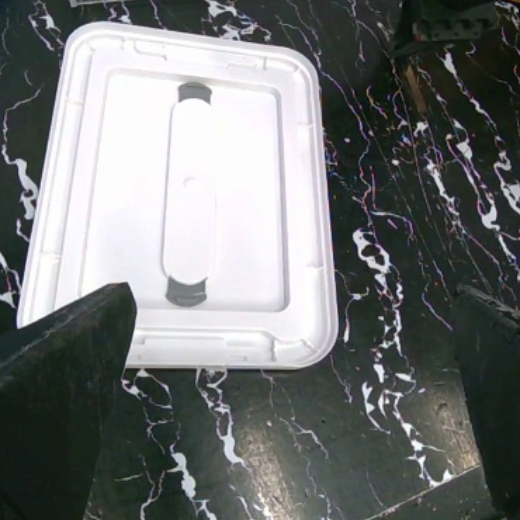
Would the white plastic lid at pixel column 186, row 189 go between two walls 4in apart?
Nope.

